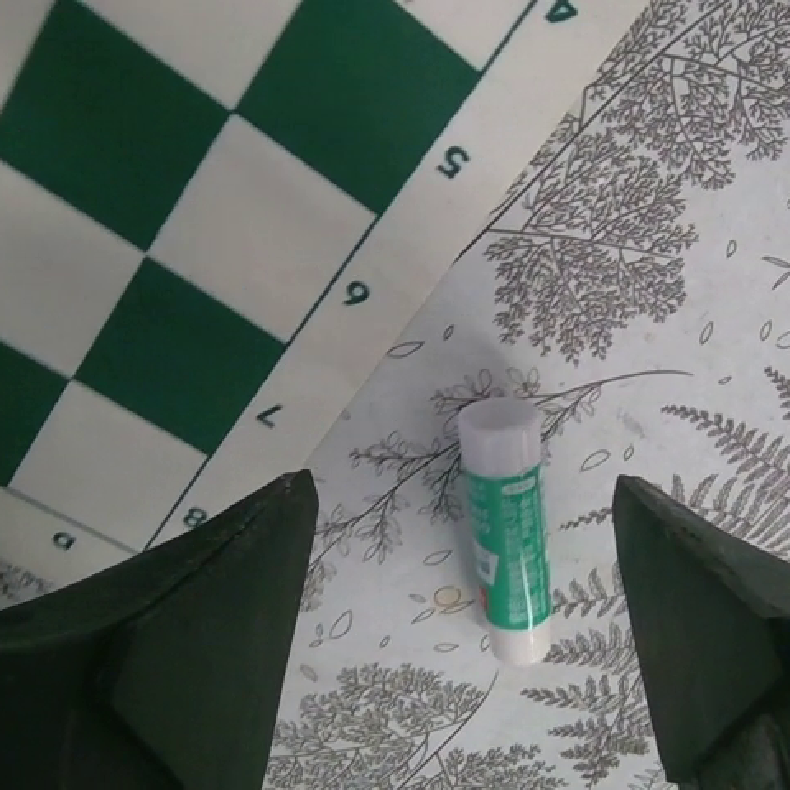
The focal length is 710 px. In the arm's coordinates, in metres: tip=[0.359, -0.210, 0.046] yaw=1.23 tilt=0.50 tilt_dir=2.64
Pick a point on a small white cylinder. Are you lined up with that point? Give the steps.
Small white cylinder: pixel (502, 420)
Spot straight below the gripper: (451, 440)
Offset right in the image ≈ 0.013 m
Offset up in the image ≈ 0.007 m
Image right, in the arm's axes = (cos(yaw), sin(yaw)) = (cos(1.23), sin(1.23)) = (0.334, 0.942)
Image up, in the arm's axes = (-sin(yaw), cos(yaw)) = (-0.942, 0.334)
Move = offset right * image right + offset up * image up = 0.013 * (0.334, 0.942) + 0.007 * (-0.942, 0.334) = (-0.002, 0.015) m
Target = tip + move = (0.359, -0.210) + (-0.002, 0.015) = (0.357, -0.195) m
Distance to move = sqrt((-0.002)^2 + 0.015^2) = 0.015 m
Lined up (within 0.02 m)? 0.015 < 0.02, so yes
